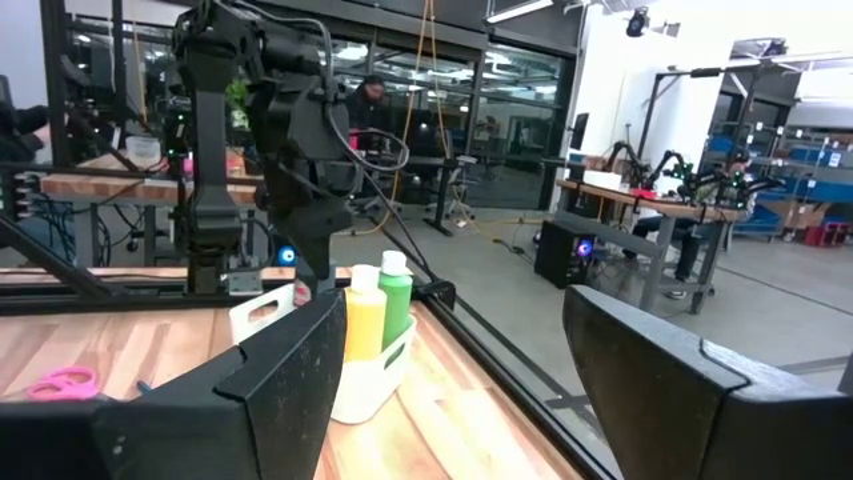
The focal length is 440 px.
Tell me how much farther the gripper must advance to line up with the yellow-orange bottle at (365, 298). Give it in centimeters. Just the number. 29.2
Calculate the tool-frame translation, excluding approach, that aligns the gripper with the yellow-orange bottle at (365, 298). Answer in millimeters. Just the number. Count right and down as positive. [-71, 152]
